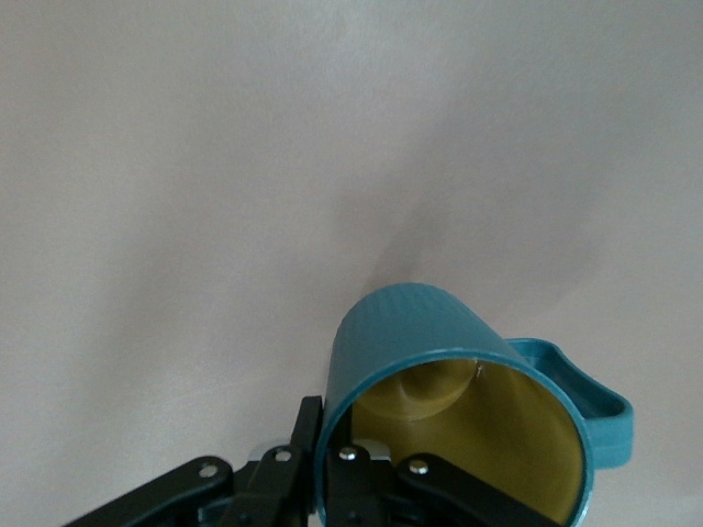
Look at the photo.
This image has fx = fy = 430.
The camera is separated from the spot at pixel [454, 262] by 24 centimetres.
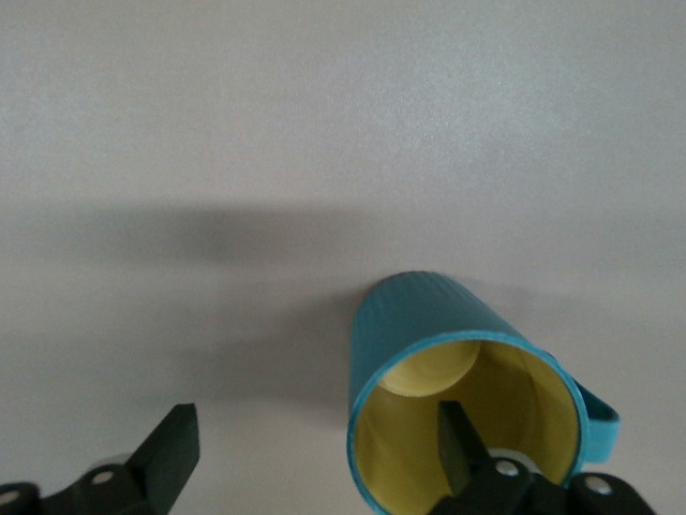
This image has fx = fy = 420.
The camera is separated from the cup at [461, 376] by 23 centimetres.
